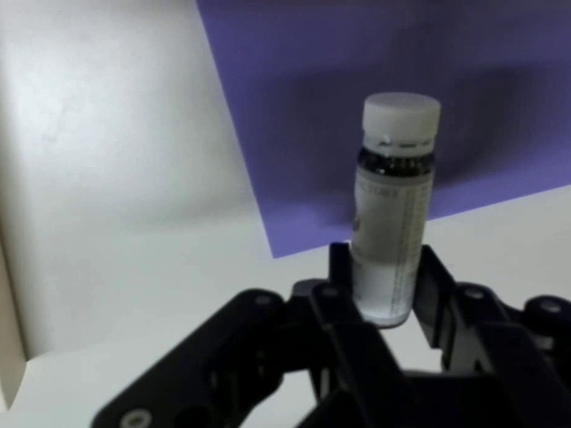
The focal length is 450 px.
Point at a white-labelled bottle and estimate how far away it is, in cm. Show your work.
Position in the image: (395, 202)
Edges: (355, 205), (427, 214)
Apparent size = √((427 − 355)² + (214 − 205)²) = 73 px
Actual size ≈ 2.4 cm
Distance from the camera = focal length × actual size / apparent size = 450 × 2.4 / 73 = 14.8 cm
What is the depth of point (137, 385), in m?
0.090
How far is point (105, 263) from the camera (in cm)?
20.3
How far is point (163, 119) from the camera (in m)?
0.173
